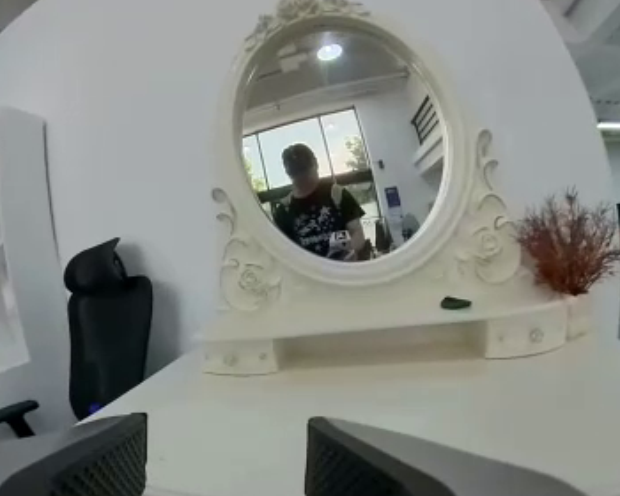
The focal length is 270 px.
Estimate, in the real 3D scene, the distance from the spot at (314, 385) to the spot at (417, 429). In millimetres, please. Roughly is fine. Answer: 193 millimetres
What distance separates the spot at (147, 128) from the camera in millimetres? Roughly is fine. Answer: 741 millimetres
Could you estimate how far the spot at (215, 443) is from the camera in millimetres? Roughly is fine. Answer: 280 millimetres
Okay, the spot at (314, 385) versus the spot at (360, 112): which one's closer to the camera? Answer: the spot at (314, 385)
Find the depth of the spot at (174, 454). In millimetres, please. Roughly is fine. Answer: 251 millimetres
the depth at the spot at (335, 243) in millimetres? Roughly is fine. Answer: 603 millimetres
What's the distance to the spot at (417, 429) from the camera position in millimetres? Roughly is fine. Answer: 291 millimetres
